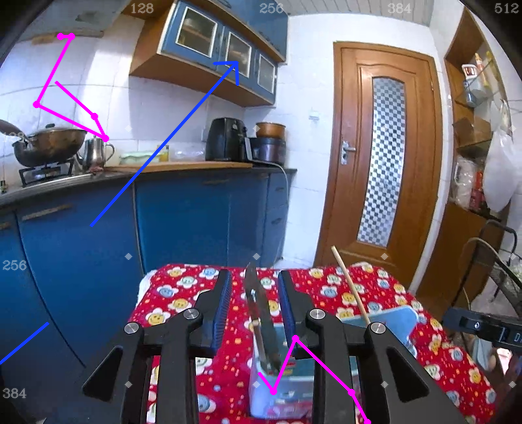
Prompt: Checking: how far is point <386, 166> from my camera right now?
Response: About 117.2 cm

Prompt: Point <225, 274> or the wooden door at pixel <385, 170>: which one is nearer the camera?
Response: Point <225, 274>

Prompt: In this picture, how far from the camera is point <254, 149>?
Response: About 136.5 cm

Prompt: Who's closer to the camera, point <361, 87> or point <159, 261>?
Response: Point <159, 261>

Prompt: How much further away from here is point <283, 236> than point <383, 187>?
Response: About 44.8 cm

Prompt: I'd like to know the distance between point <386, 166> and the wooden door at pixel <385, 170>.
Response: About 2.7 cm

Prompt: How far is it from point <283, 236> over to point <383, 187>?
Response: About 89.3 cm

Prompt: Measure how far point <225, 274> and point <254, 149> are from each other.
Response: About 136.3 cm

